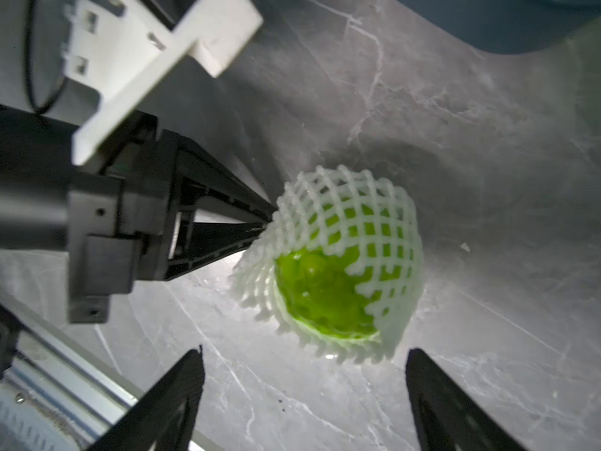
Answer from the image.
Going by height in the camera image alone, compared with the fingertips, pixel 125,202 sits higher.
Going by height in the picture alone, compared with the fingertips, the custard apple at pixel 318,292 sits higher.
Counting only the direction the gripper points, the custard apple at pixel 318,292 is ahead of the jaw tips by 2.5 cm.
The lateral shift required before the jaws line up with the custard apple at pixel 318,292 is 0.9 cm right.
